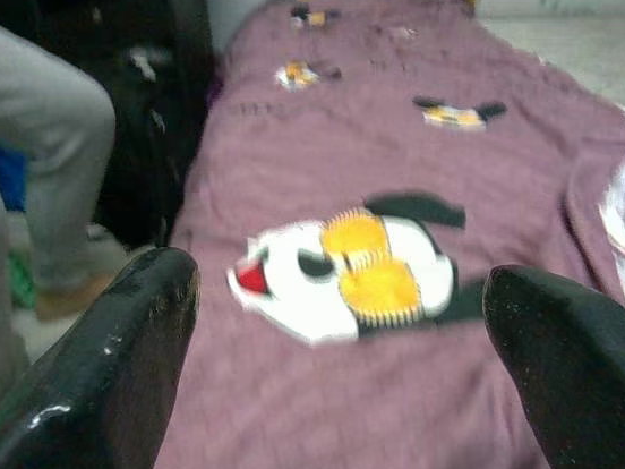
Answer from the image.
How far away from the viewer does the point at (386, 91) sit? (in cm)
79.8 cm.
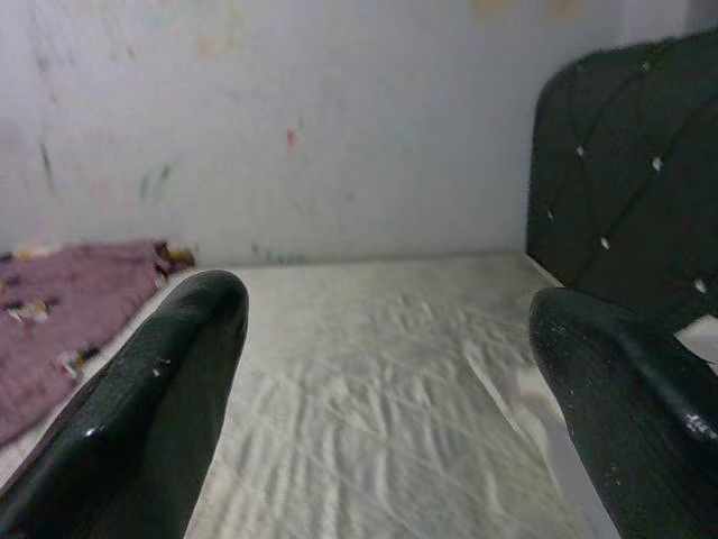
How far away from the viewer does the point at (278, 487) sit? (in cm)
61.5 cm.
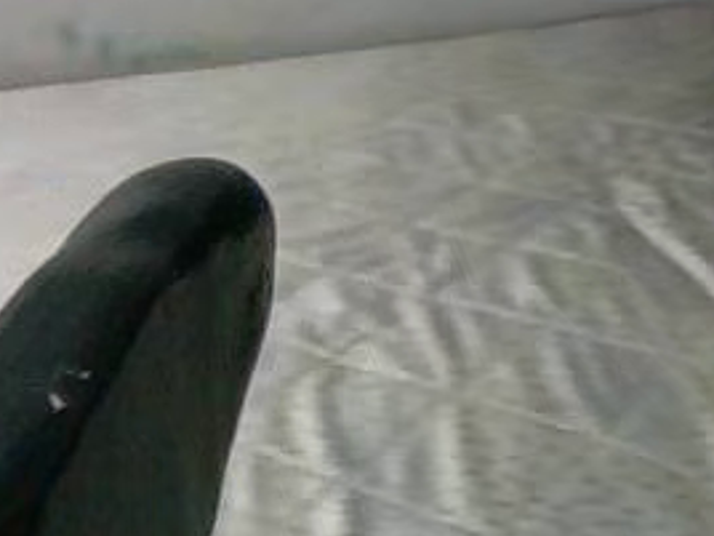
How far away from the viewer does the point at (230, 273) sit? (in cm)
9.3 cm.
